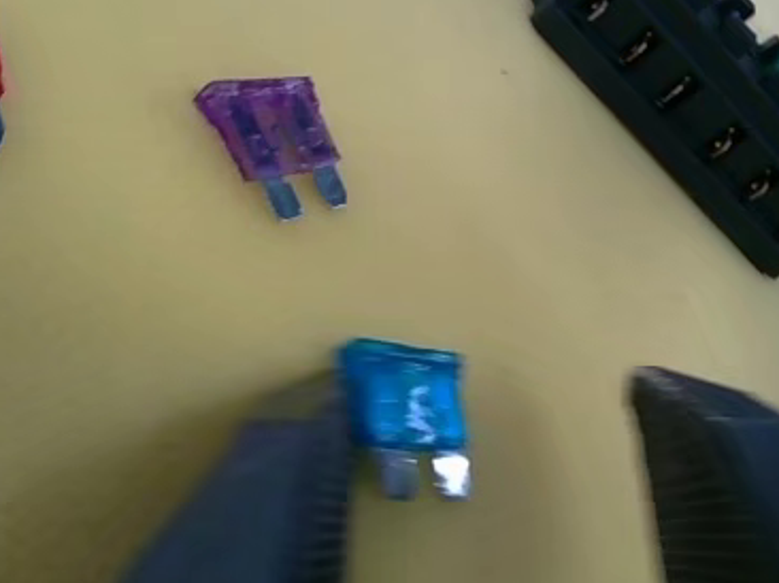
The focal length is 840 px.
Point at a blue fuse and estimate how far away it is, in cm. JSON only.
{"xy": [401, 401], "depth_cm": 10.3}
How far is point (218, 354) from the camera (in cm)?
9.5
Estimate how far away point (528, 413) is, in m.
0.119
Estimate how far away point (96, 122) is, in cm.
9.8
